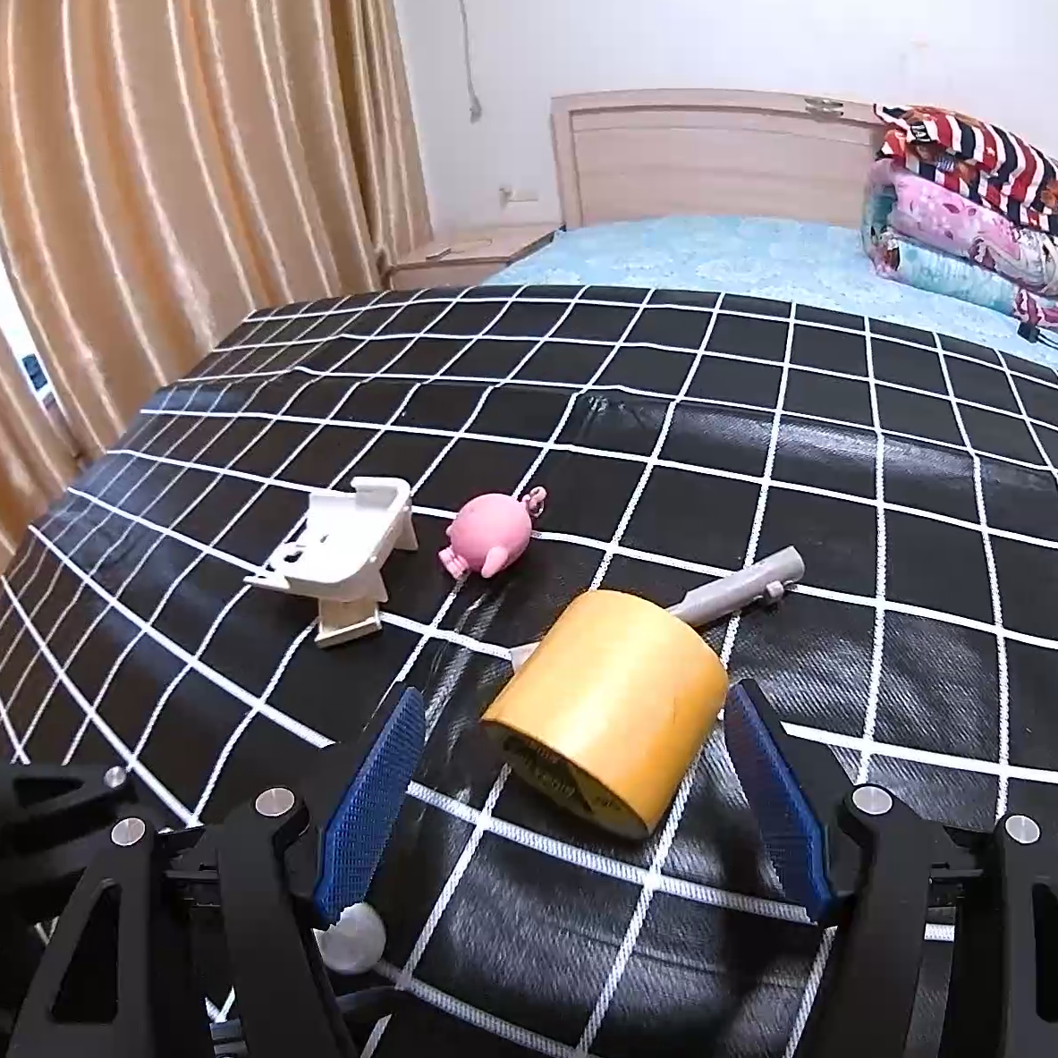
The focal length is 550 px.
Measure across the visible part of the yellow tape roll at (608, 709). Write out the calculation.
Actual span ≈ 4.3 cm
Edges: (533, 651), (700, 747)
Span in the image = √((700 - 533)² + (747 - 651)²) = 193 px
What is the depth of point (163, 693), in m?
0.17
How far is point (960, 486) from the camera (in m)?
0.20
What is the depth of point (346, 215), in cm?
139.6
